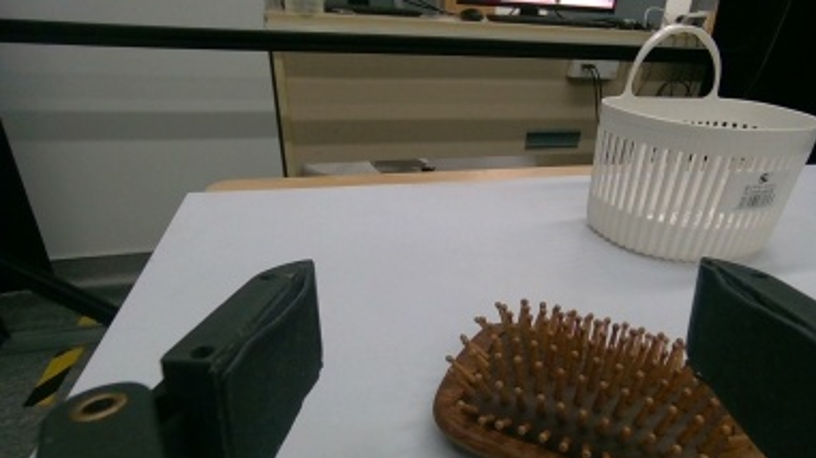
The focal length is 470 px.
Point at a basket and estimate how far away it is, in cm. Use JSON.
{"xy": [701, 157], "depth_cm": 30.2}
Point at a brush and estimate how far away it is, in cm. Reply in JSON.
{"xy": [575, 401], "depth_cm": 17.5}
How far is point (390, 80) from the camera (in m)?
1.393
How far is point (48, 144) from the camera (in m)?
1.207
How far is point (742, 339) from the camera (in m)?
0.086
